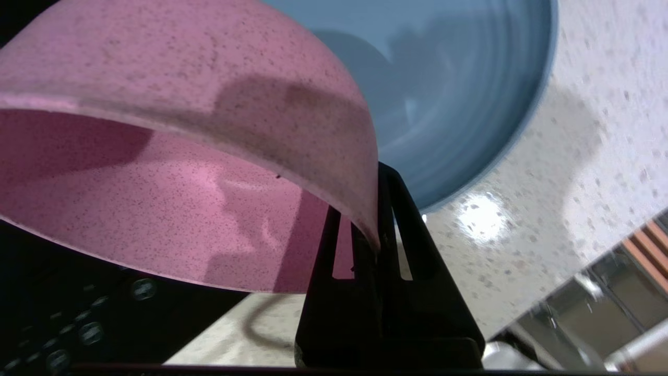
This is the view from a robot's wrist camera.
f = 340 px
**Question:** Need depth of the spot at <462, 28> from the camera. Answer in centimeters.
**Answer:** 18.7 centimeters

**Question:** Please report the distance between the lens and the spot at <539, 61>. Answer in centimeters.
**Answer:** 16.3 centimeters

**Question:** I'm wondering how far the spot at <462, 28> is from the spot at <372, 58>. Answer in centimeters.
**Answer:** 5.2 centimeters

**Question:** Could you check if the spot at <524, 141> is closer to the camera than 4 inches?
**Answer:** No

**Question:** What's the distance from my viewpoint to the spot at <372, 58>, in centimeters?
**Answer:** 20.3 centimeters

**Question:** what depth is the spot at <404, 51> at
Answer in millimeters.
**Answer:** 199 millimeters

